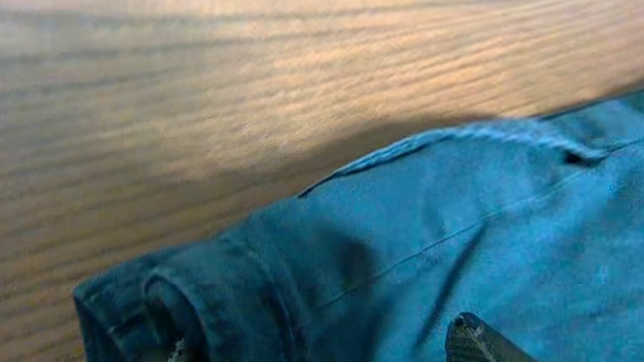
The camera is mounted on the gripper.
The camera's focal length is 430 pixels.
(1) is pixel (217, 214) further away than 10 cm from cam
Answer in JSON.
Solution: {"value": true}
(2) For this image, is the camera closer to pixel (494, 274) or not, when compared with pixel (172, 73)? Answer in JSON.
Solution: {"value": true}
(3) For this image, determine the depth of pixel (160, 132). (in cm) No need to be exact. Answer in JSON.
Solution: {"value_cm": 15}
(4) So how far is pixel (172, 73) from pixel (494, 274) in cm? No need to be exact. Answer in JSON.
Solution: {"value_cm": 14}
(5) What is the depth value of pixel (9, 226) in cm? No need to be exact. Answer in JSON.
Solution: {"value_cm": 13}
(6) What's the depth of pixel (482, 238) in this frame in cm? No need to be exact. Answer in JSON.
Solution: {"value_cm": 15}
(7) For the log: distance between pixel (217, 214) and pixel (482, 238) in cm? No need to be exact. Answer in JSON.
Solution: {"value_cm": 9}
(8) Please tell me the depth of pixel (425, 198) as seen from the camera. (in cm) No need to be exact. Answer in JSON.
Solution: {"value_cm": 15}
